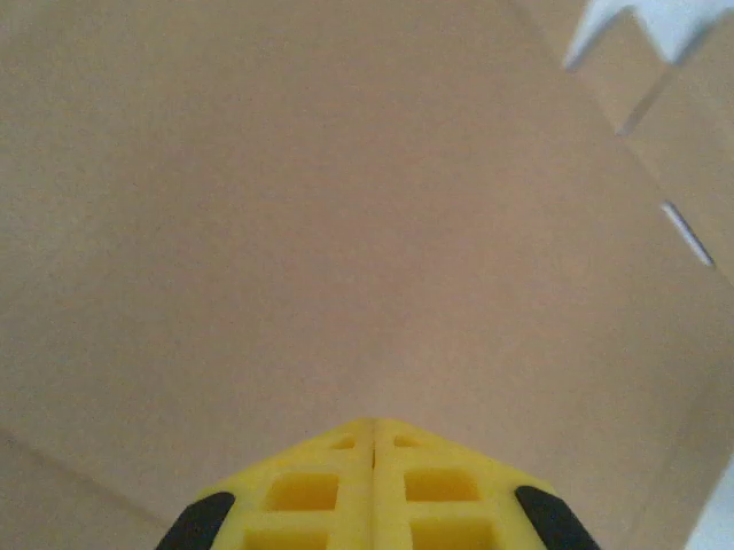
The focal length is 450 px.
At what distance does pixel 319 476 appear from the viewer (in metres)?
0.071

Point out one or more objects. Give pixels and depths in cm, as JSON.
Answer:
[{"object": "slit", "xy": [686, 233], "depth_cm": 26.7}]

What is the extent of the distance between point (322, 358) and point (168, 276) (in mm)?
68

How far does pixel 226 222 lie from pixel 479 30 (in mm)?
146

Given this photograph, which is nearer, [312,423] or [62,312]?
[62,312]

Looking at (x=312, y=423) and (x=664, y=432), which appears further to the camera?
(x=664, y=432)

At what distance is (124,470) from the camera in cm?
16.3

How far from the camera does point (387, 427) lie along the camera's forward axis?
0.085 m

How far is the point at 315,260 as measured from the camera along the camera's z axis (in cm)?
18.5

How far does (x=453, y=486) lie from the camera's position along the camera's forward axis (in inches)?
2.81

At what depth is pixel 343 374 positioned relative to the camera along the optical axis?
0.192m

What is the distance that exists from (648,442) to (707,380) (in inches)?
2.36

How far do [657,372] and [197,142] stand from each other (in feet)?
0.903

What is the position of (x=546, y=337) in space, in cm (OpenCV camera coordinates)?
(9.2, 3.3, 23.2)

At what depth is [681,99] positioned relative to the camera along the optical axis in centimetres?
26.0

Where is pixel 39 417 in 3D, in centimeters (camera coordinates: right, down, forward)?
(-11.2, 4.9, 15.3)

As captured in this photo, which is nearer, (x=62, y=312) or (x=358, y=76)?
(x=62, y=312)

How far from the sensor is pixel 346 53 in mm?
186
